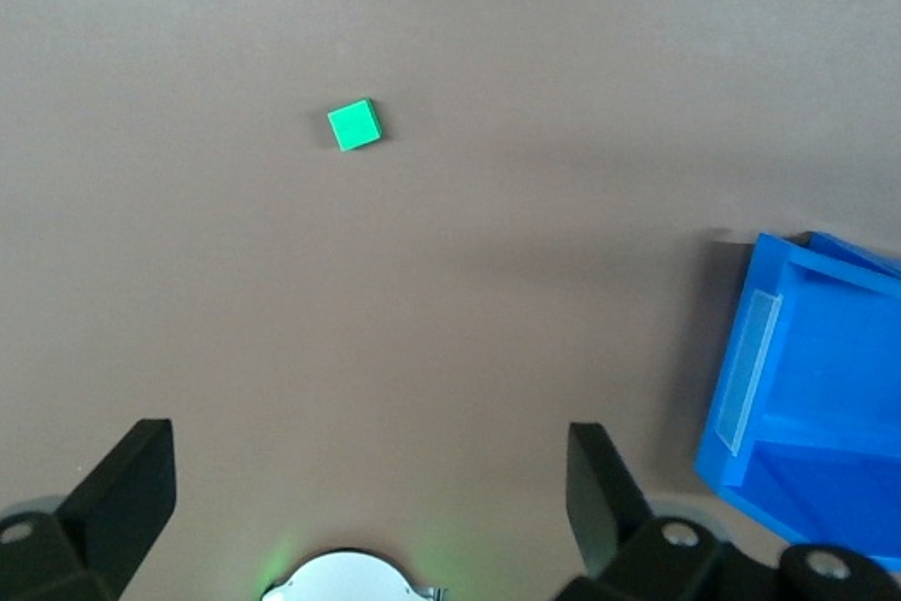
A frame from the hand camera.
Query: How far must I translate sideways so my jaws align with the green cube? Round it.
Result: Approximately 4 centimetres to the left.
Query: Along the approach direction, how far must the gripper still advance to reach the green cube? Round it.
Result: The green cube is 42 centimetres ahead.
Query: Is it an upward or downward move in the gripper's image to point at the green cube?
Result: That's a move up.
